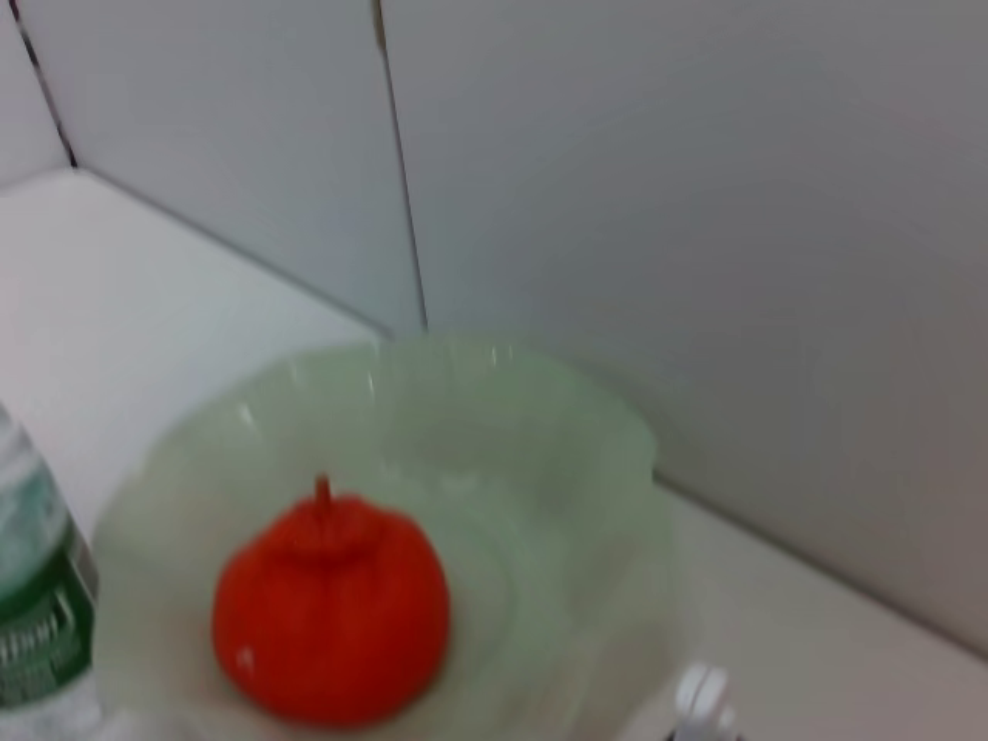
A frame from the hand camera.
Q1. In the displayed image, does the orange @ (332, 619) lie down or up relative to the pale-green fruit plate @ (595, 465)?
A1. down

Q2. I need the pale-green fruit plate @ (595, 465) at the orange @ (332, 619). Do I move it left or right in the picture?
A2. left

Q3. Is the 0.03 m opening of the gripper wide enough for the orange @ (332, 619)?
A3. No.

